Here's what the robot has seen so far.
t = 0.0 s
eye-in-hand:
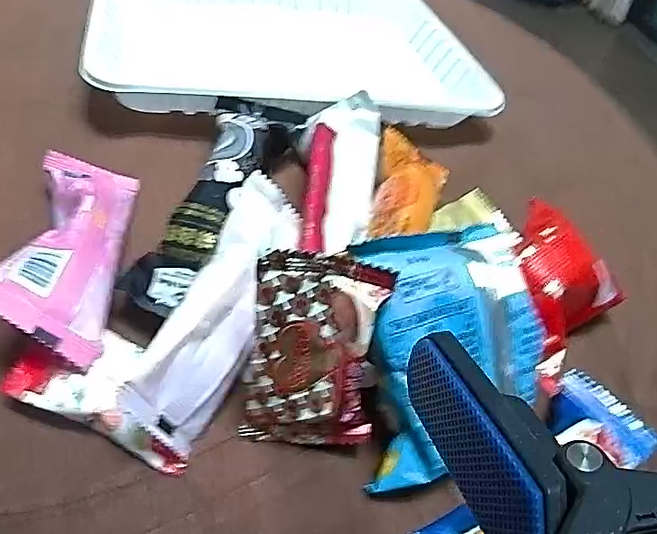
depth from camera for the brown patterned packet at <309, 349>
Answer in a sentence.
The camera's distance to the brown patterned packet at <309, 349> comes out to 7.8 inches.
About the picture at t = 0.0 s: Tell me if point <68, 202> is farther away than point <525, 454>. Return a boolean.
True
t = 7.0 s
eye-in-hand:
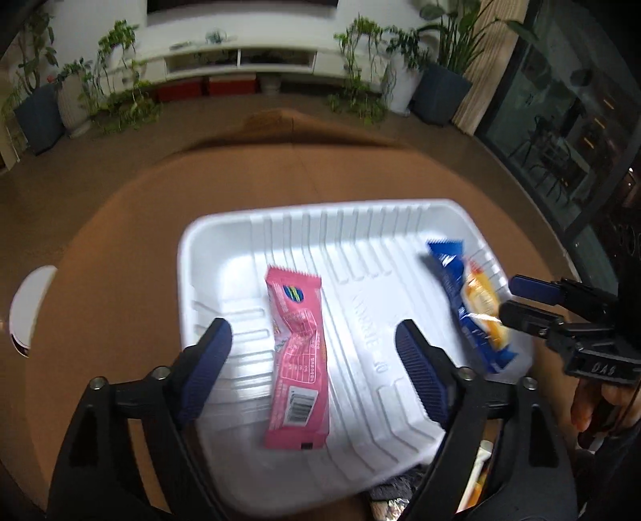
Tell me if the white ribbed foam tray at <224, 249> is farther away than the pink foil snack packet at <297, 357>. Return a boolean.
True
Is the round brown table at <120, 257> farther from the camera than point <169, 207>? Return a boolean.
False
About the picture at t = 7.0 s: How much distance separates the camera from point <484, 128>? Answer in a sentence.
Seen from the camera, point <484, 128> lies at a depth of 71.5 inches.
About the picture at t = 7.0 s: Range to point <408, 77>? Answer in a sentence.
Point <408, 77> has a depth from the camera of 54.1 inches.
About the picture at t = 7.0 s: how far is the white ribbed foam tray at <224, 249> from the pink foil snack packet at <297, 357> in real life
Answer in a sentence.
Going straight from the pink foil snack packet at <297, 357> to the white ribbed foam tray at <224, 249> covers 3.8 inches.
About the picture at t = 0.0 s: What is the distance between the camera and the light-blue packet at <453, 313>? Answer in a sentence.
By my estimate, the light-blue packet at <453, 313> is 7.9 inches from the camera.
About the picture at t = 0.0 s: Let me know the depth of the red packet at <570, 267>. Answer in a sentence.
Seen from the camera, the red packet at <570, 267> lies at a depth of 10.1 inches.
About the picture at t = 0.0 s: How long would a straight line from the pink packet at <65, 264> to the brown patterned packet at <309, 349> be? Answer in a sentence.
A string stretched from the pink packet at <65, 264> to the brown patterned packet at <309, 349> would measure 4.4 inches.
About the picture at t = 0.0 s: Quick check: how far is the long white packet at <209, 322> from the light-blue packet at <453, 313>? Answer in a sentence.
From the long white packet at <209, 322> to the light-blue packet at <453, 313> it is 3.5 inches.
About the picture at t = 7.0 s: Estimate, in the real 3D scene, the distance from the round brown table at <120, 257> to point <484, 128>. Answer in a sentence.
The estimated distance from point <484, 128> to the round brown table at <120, 257> is 111.5 inches.
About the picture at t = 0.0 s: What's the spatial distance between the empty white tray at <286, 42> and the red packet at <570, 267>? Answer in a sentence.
In the real scene, the empty white tray at <286, 42> and the red packet at <570, 267> are separated by 12.0 inches, point to point.
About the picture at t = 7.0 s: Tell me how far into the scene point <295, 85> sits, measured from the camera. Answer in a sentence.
The depth of point <295, 85> is 58.4 inches.
